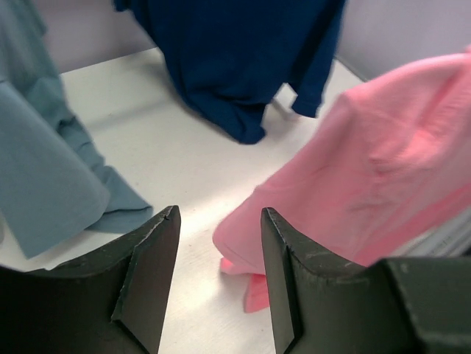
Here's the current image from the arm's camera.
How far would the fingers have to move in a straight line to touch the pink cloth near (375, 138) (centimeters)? Approximately 9.5 cm.
